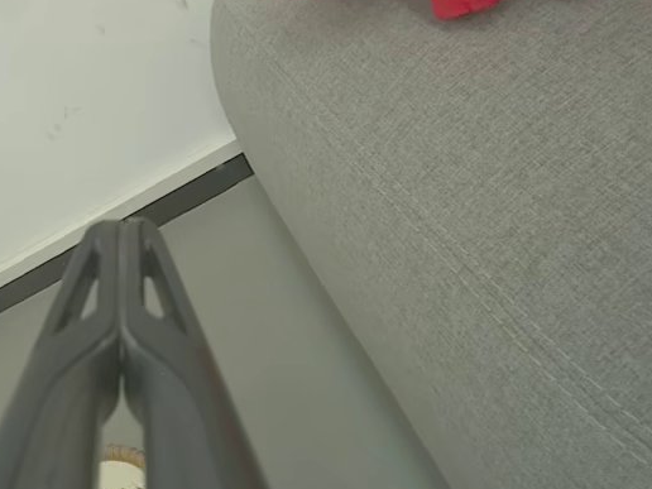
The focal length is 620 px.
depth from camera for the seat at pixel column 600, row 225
The depth is 22.9 centimeters.
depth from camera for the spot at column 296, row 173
The depth is 38.1 centimeters.
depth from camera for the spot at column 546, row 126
The depth is 25.8 centimeters.
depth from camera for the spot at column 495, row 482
The depth is 25.5 centimeters.
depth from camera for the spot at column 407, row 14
The depth is 32.6 centimeters.
